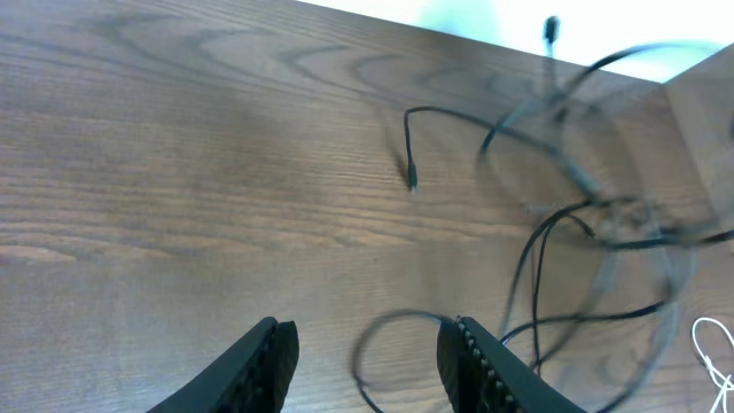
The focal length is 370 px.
What distance separates the point at (382, 126) from the camera? (Unit: centimetres)
50.4 cm.
the depth at the point at (288, 246)? (Unit: centimetres)
The point at (288, 246) sits about 40.2 cm away.
Estimate how far the point at (288, 246) lies from the point at (235, 56) in the physical scene. (Unit: centimetres)
roughly 24.0 cm
Which lies at a shorter distance from the camera: the point at (209, 182) or the point at (235, 56)?
The point at (209, 182), it seems.
Tell me by how much the point at (694, 146) is farther from the camera than the point at (585, 250). (Unit: centimetres)
It's 23.0 cm deeper.
How far is the point at (392, 179) from me, looking through this camera? (Unit: centimetres)
Maybe 48.3 cm.
